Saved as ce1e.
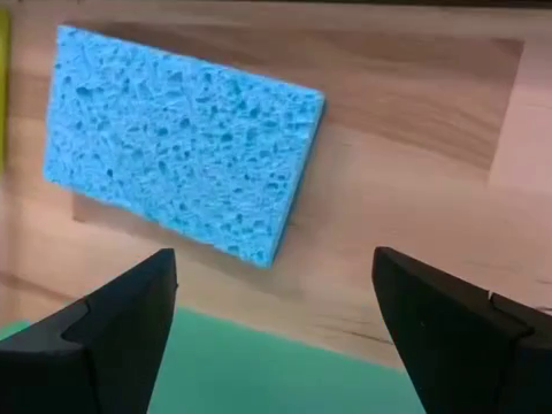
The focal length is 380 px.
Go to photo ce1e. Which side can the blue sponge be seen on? left
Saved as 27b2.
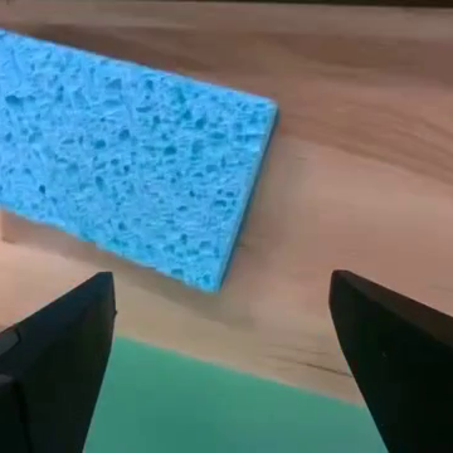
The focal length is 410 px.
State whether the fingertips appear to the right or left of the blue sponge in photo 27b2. right
